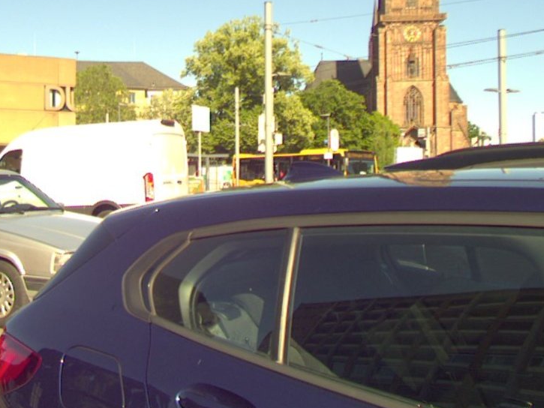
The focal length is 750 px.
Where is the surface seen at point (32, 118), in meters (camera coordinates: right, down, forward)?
(-12.52, -4.37, 37.95)

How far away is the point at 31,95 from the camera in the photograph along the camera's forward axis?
3788 centimetres

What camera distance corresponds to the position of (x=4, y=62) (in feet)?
121

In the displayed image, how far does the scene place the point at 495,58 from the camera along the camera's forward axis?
3259cm

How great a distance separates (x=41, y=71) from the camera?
125ft

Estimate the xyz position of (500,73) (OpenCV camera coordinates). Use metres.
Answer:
(8.93, -5.16, 32.61)

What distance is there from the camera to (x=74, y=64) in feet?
129

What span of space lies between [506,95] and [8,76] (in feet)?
76.5

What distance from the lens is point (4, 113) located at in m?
37.0

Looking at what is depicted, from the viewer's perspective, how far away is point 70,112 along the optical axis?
3914 cm

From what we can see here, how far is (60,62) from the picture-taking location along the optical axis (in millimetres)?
38753

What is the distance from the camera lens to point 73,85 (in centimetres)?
3924

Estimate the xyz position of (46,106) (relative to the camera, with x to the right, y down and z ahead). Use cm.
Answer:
(-1191, -502, 3839)
